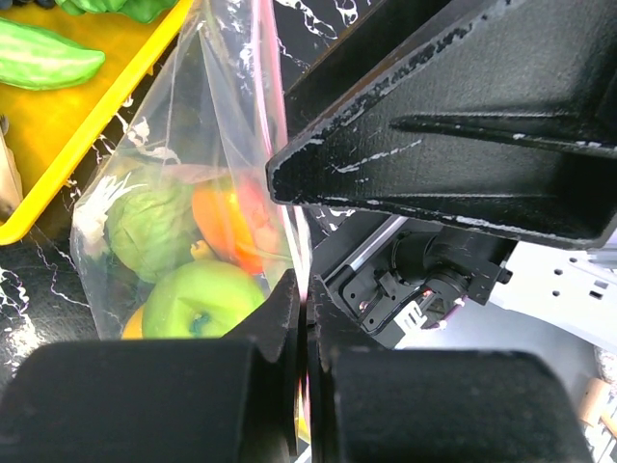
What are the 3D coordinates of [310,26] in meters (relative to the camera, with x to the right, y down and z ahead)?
(0.001, -0.235, 0.420)

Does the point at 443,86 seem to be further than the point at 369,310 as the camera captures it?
No

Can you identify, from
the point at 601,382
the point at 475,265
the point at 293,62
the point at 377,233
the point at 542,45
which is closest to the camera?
the point at 542,45

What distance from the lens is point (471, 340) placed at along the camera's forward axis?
513 mm

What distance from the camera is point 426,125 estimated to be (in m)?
0.084

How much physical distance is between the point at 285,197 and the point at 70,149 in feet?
0.805

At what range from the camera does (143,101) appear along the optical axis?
34.5 cm

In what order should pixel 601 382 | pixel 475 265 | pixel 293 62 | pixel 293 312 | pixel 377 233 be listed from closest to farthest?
pixel 293 312 < pixel 475 265 < pixel 293 62 < pixel 377 233 < pixel 601 382

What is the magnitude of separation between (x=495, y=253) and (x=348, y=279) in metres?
0.159

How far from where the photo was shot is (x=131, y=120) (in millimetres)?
346

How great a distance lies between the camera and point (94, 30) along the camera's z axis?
33.0cm

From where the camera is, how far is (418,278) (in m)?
0.410

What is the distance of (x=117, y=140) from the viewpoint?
0.339 meters

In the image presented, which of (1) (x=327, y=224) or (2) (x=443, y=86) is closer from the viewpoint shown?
(2) (x=443, y=86)

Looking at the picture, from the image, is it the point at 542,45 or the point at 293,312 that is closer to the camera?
the point at 542,45

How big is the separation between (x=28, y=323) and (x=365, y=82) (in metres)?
0.353

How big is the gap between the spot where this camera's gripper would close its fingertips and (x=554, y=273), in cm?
26.6

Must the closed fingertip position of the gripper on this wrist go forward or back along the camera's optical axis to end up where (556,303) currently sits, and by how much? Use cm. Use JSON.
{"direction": "forward", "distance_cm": 15.5}

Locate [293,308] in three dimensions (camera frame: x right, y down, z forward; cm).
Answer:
(-0.4, 2.0, 10.3)

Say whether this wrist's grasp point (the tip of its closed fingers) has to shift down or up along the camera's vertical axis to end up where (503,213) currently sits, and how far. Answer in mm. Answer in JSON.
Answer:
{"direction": "up", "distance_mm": 25}

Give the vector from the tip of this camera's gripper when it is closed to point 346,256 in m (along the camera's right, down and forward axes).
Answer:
(0.045, 0.005, 0.292)

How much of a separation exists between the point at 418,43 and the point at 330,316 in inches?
2.60

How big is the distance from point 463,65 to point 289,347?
0.068 metres

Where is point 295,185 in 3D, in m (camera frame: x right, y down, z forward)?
(-0.004, -0.013, 0.096)

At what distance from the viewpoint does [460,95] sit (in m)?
0.081

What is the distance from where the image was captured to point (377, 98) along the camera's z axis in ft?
0.267
